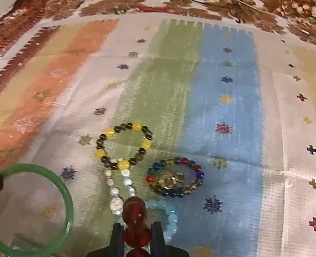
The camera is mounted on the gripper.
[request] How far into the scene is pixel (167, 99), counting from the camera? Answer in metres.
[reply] I'd estimate 0.383 metres.
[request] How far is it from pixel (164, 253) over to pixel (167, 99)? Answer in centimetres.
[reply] Roughly 31.4 centimetres in a straight line.
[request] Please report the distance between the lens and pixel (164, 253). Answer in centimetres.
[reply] I'd estimate 8.3 centimetres.
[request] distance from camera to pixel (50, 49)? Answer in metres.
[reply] Close to 0.540 metres.
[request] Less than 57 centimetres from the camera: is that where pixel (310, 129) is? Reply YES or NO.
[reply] YES
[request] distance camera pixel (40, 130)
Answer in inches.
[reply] I'd estimate 14.0 inches.
